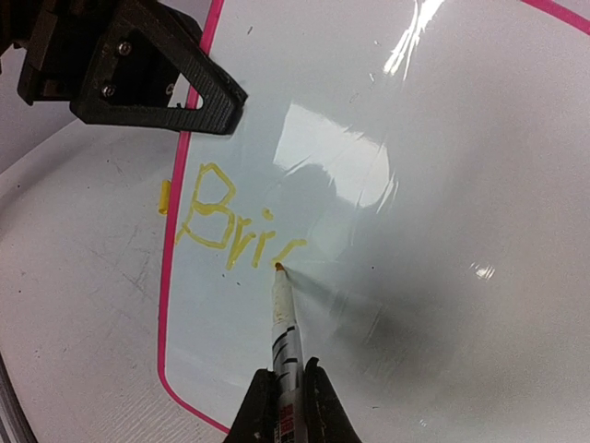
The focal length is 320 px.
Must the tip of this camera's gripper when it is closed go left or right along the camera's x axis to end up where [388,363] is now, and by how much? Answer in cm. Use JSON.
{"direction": "right", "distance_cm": 4.2}

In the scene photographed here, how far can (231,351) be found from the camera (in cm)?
16.0

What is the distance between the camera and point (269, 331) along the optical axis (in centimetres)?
14.7

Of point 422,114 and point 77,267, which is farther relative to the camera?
point 77,267

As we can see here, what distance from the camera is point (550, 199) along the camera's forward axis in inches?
3.47

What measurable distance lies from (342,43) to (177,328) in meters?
0.168

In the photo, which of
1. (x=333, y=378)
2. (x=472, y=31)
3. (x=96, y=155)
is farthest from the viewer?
(x=96, y=155)

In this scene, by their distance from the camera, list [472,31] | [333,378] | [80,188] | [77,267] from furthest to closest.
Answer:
[80,188] > [77,267] > [333,378] > [472,31]

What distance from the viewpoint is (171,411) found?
213mm

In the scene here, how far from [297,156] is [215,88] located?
0.144ft

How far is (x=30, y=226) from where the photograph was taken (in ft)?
1.060

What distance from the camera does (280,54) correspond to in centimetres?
11.3

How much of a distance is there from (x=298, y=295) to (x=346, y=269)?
0.026 meters

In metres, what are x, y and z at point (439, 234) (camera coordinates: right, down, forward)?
(0.055, 0.004, 0.108)

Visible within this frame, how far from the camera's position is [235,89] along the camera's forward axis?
0.122m

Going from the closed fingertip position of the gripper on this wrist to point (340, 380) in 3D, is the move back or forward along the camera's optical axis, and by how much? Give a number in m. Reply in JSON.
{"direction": "forward", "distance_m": 0.044}

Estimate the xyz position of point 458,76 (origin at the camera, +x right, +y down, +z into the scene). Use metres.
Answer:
(0.059, -0.051, 0.092)

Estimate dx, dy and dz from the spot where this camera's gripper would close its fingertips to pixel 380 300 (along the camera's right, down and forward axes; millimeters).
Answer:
(35, -20, 28)

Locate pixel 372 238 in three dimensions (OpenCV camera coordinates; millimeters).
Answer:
(32, 6, 118)

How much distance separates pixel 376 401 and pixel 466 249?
8.5 centimetres

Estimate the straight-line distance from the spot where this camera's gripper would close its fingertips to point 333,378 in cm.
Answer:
5.5

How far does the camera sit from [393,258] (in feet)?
0.383

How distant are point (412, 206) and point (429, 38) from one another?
2.43 inches

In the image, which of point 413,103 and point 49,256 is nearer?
point 413,103

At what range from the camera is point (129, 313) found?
26.2 cm

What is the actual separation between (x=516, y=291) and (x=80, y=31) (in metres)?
0.216

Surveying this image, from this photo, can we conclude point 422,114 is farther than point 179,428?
No
